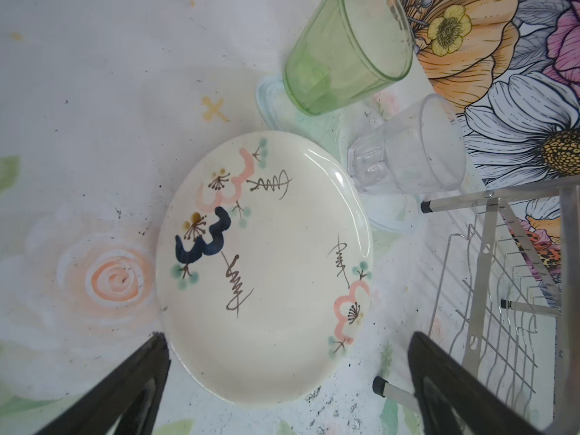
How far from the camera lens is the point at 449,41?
379 millimetres

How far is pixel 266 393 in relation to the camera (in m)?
0.18

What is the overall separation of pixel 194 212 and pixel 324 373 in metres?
0.16

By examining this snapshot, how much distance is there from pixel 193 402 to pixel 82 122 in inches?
7.30

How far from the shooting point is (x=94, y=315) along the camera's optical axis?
14.6 cm

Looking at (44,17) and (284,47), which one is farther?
(284,47)

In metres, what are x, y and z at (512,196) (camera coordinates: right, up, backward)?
(0.247, 0.022, -0.270)

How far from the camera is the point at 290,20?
246mm

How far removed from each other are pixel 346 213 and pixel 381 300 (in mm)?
117

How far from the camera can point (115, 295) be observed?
5.99 inches

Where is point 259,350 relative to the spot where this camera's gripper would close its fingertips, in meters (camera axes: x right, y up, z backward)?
(-0.024, -0.052, -0.104)

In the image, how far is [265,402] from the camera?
17.4cm

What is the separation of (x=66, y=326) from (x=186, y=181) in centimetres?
10.0

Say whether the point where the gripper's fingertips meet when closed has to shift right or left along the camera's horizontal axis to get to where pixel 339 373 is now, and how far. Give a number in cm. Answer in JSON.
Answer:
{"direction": "right", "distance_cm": 4.9}

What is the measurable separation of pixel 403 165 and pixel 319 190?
0.254ft

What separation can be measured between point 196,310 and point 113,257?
61 mm

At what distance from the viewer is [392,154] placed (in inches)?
8.67

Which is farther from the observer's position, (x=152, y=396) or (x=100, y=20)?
(x=100, y=20)

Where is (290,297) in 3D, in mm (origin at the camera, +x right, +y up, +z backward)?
(0, -65, -219)

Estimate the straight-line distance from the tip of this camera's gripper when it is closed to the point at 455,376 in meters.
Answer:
0.06

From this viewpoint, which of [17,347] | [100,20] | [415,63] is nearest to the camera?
[17,347]

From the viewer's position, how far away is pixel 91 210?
0.487 ft

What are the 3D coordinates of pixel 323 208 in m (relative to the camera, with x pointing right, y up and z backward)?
(0.032, 0.009, -0.239)

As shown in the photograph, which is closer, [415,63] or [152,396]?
[152,396]

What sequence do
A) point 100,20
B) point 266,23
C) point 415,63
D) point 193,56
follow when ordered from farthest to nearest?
point 415,63, point 266,23, point 193,56, point 100,20

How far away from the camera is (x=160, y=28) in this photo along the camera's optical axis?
17.8 centimetres

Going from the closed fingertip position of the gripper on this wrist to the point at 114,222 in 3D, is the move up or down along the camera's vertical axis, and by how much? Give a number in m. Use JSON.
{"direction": "up", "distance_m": 0.045}
